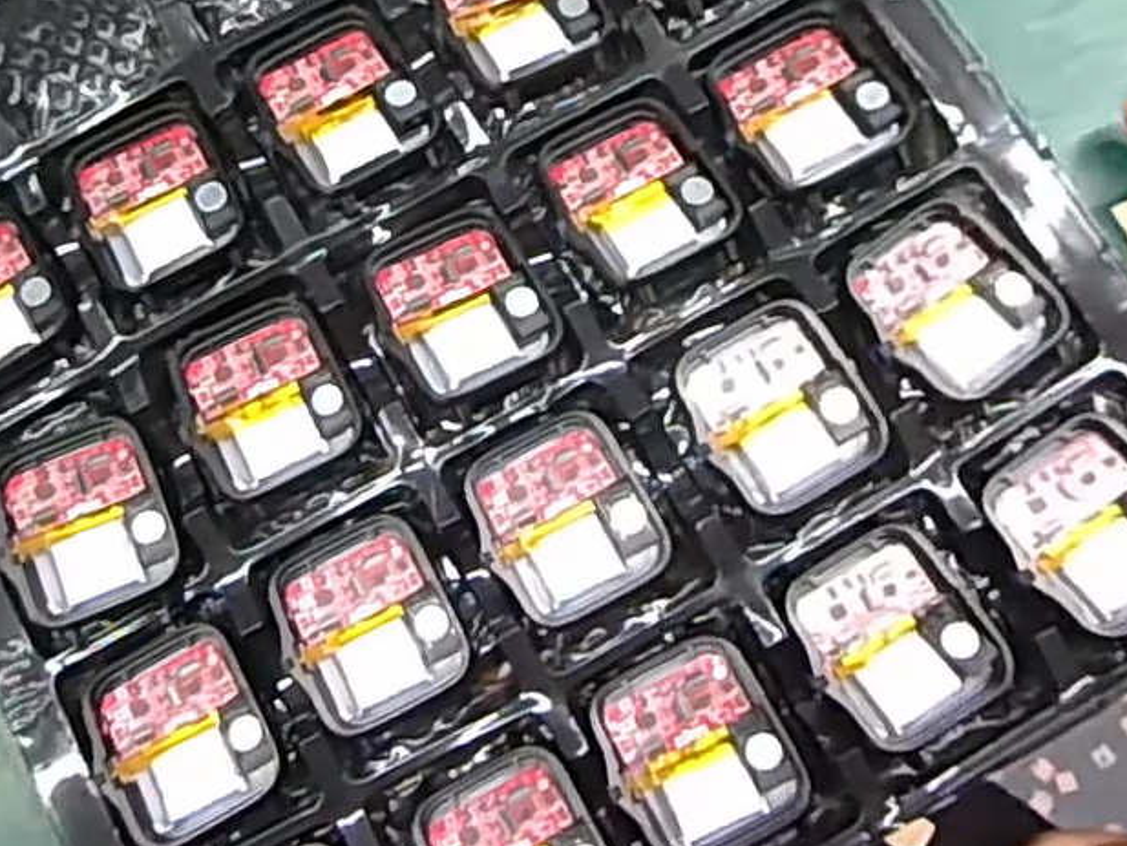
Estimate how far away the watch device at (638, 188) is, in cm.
26.7
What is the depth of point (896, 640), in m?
0.24
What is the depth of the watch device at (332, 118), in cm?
27.7
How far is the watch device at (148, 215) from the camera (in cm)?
27.5
